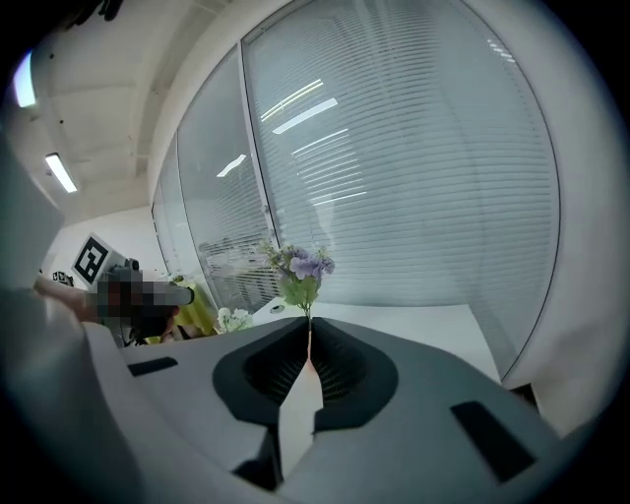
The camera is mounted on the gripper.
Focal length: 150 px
In the depth comparison of the spot at <416, 153> and the spot at <268, 197>, the closer one is the spot at <416, 153>.
In the depth comparison of the spot at <357, 203> and the spot at <231, 178>, the closer one is the spot at <357, 203>.
The z-distance from the camera to the spot at <359, 190> is 432 millimeters.
The direct distance between the spot at <416, 153> and the spot at <268, 197> works out to 554 millimeters.
The estimated distance from the spot at <357, 203> to the spot at <359, 190> is 40 millimeters.
Seen from the camera, the spot at <441, 272> lies at a depth of 369 millimeters.
Judging by eye, the spot at <390, 274> is 454 millimeters from the camera.
The 3D distance between the spot at <231, 178> and the spot at <441, 272> comes to 985 millimeters.
